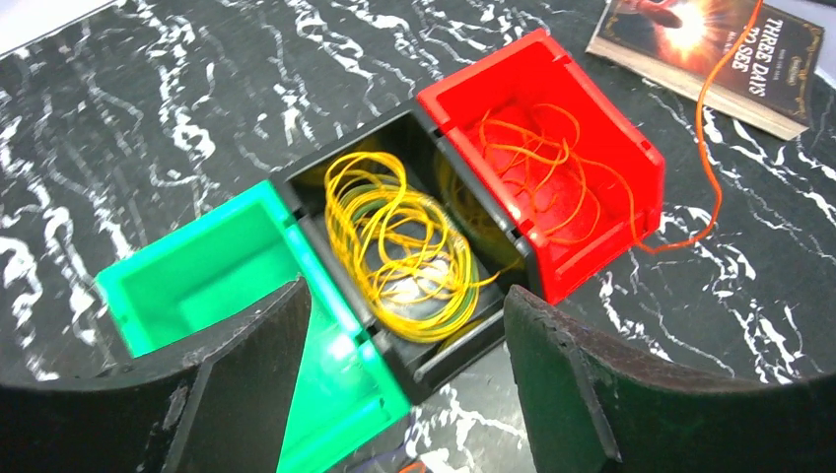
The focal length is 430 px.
In photo terms, if a rope tied to the book is pulled leftwards, does the book move away from the centre or toward the centre?
Answer: toward the centre
To keep clear of the book, should the operator jog the gripper to the right or left, as seen in the camera image?
Answer: left
Suppose a robot drags the green plastic bin at pixel <204, 271> a little to the right. Relative to the image, is that away from the centre or toward the centre?
Answer: toward the centre
